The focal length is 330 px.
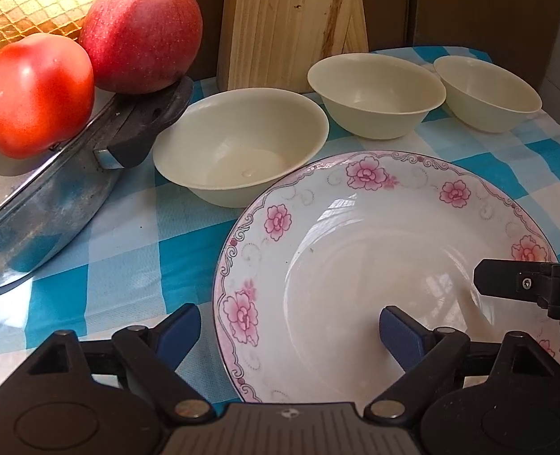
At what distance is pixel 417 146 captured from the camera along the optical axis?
25.7 cm

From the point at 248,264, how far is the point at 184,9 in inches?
6.26

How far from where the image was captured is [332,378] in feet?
0.48

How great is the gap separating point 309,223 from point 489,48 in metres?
0.49

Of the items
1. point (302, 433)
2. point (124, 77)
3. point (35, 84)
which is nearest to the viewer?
point (302, 433)

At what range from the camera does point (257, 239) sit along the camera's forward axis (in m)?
0.17

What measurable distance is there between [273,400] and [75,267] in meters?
0.17

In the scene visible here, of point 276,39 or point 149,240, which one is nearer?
point 149,240

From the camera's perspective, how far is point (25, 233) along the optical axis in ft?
0.52

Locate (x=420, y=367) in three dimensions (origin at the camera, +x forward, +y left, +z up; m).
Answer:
(0.075, -0.036, -0.036)

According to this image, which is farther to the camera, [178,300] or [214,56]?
[214,56]

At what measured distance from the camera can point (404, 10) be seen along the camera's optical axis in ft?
1.14

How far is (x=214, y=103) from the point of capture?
0.795ft

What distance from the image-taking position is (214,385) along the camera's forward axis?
153mm

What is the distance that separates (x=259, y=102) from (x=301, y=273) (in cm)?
14.1

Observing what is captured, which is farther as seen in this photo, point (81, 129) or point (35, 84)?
point (81, 129)

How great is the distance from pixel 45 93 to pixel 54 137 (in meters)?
0.03

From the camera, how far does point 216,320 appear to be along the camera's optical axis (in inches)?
5.36

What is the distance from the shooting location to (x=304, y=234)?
185 mm

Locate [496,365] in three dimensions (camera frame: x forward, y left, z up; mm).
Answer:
(67, -56, -36)

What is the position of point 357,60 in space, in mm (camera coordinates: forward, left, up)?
(284, -73, 160)

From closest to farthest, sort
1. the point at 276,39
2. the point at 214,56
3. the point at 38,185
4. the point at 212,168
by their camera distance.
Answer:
the point at 38,185 < the point at 212,168 < the point at 276,39 < the point at 214,56

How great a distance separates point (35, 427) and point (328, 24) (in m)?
0.34
